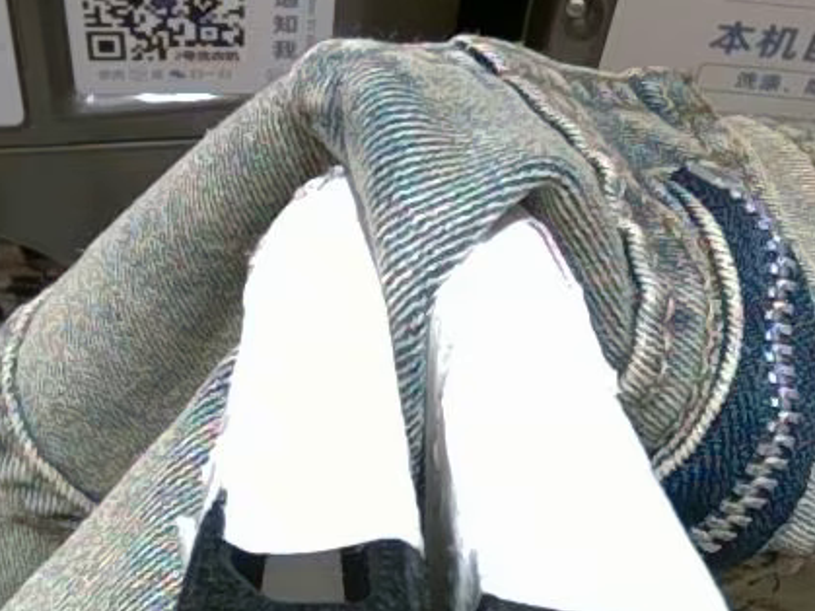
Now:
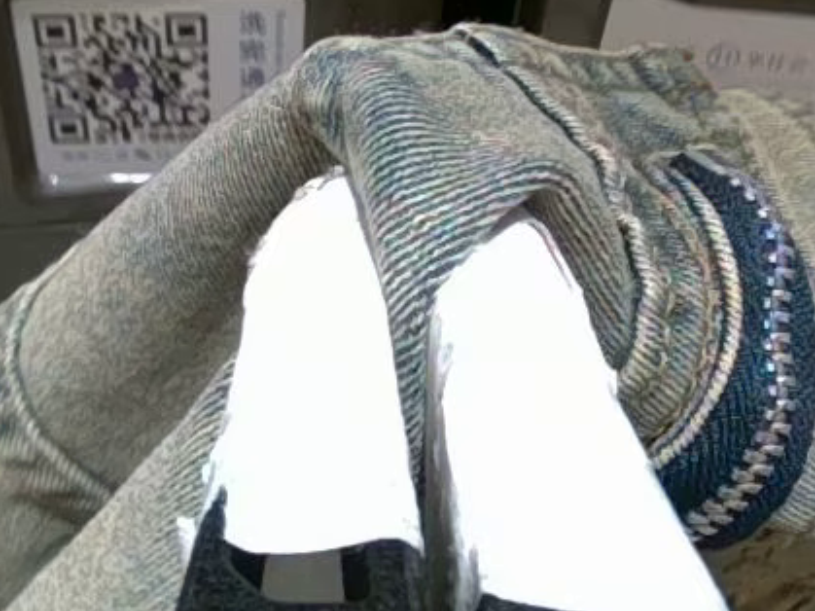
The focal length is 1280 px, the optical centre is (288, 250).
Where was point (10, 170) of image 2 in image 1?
[48, 86]
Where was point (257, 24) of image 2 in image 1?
out of view
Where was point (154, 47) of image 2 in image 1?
out of view
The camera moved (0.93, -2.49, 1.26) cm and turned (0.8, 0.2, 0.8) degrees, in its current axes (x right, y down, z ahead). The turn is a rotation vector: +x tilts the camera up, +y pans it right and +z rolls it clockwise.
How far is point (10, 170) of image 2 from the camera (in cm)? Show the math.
Match in image 1: (48, 86)
Lens distortion: small
Corrected for the turn = (48, 86) rotated by (-0.8, -0.2, -0.8) degrees = (42, 107)
Parallax in y = 107 - 170 = -63 px
Pixels from centre = 107 - 250 = -143 px
Depth = (focal length * move down - pixels from centre * move ahead) / parallax = (1280 * (-2.49) - (-143) * 1.26) / (-63) = (-3187.2 - (-180.18)) / (-63) = -3007.02 / (-63) = 47.7 cm
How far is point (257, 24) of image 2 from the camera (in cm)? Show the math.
Match in image 1: out of view, so can't triangulate
Depth by eye: about 43.7 cm
